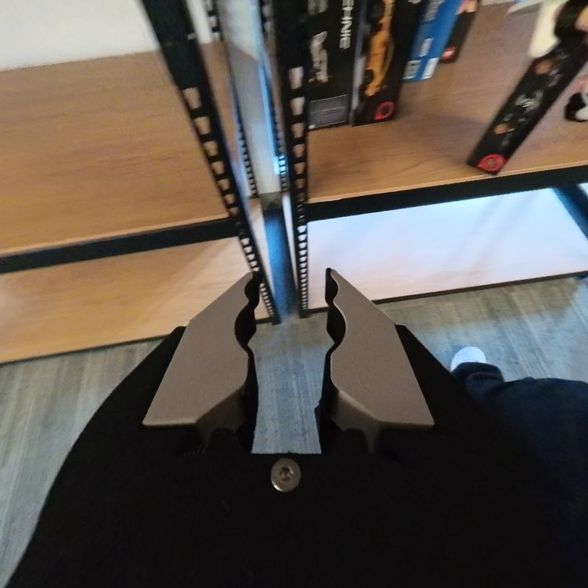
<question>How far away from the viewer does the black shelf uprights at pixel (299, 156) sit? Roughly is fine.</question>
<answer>Depth: 38 cm.</answer>
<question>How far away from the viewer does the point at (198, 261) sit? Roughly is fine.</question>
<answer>Depth: 110 cm.</answer>
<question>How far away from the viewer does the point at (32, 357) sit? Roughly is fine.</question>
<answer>Depth: 100 cm.</answer>
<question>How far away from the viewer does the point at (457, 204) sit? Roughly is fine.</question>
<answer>Depth: 117 cm.</answer>
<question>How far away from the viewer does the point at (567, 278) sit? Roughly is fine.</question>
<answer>Depth: 109 cm.</answer>
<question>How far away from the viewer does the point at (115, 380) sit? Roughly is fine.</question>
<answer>Depth: 101 cm.</answer>
